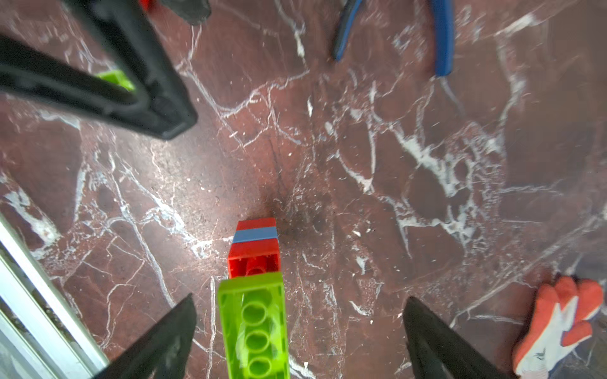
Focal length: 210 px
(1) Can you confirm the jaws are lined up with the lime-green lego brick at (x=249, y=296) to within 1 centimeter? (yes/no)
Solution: No.
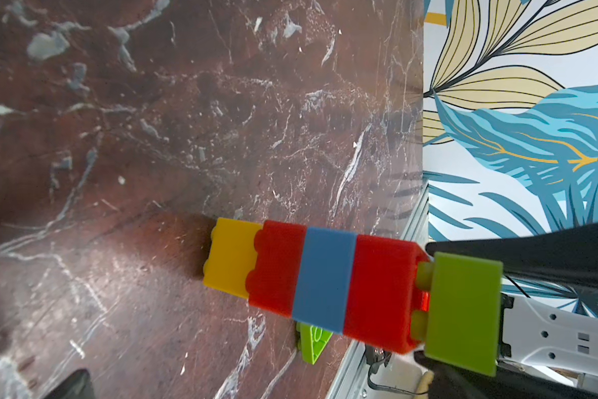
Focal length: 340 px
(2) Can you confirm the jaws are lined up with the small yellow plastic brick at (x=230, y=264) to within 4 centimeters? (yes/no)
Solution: Yes.
